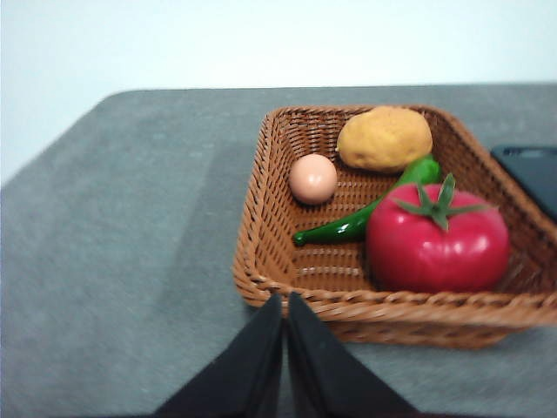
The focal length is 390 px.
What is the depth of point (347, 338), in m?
0.243
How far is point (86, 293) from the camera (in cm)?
28.7
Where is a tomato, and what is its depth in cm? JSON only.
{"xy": [438, 240], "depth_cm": 22.2}
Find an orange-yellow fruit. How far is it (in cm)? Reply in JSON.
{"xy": [385, 136], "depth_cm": 37.0}
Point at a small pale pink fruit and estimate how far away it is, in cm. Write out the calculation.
Location: (312, 178)
Edge pixels: (312, 153), (312, 205)
Span in pixels = 205 − 153 = 52 px
Actual span ≈ 4.7 cm
Depth = focal length × actual span / span in pixels = 390 × 4.7 / 52 = 35.2 cm
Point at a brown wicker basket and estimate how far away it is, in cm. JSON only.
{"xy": [261, 218], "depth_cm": 26.3}
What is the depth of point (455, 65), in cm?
70.7
